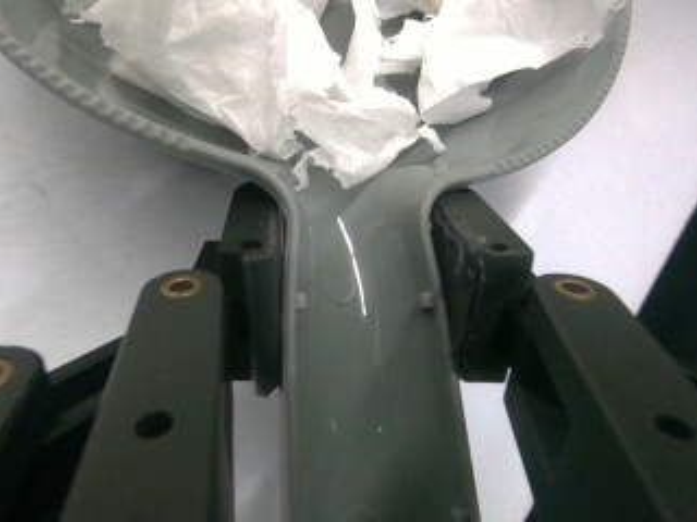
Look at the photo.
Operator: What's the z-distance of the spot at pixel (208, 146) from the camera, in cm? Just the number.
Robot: 9.2
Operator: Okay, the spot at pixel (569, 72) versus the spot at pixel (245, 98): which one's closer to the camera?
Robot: spot at pixel (245, 98)
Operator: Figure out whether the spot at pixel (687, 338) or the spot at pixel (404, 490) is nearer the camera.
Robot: spot at pixel (404, 490)
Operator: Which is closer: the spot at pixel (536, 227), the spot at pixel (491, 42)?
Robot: spot at pixel (491, 42)
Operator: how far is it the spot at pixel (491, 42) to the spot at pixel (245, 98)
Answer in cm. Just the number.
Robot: 6.2
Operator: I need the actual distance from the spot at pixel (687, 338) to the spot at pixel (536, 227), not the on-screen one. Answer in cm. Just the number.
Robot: 11.9
